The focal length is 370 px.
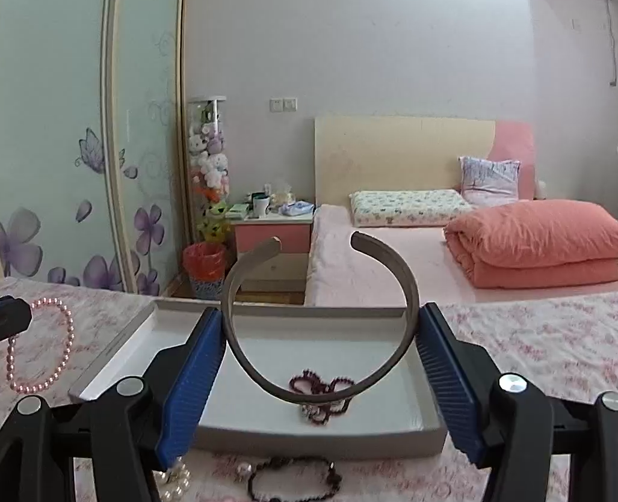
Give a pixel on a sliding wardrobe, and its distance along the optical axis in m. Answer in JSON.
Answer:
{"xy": [22, 116], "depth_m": 0.916}

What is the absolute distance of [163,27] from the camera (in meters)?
1.819

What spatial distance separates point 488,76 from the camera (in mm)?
2055

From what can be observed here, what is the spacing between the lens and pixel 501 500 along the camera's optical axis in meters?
0.046

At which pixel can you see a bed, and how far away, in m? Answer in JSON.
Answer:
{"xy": [373, 273], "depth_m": 1.365}

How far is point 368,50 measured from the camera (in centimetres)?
206.9

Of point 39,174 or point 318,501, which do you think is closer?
point 318,501

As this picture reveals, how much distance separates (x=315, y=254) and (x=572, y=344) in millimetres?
1298

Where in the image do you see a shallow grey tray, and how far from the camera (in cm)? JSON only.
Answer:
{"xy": [323, 443], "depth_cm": 24.8}

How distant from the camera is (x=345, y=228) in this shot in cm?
188.2

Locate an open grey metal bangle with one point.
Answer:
(321,399)

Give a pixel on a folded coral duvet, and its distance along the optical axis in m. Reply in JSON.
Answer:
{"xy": [540, 242], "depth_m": 1.087}

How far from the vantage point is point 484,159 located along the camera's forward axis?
214.6cm

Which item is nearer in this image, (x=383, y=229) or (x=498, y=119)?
(x=383, y=229)

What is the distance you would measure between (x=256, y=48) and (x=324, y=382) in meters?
2.276

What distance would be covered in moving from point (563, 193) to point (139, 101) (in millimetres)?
2865

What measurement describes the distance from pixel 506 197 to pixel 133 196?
2.124 metres

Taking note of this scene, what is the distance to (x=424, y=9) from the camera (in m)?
1.947

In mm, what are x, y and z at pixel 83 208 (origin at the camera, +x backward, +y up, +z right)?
(-1348, 158, -947)

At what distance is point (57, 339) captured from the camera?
0.401 meters

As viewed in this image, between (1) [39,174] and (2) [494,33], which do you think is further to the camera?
(2) [494,33]

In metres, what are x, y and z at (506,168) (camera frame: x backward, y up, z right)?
(-2.067, 0.504, 1.251)

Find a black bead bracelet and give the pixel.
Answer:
(294,483)
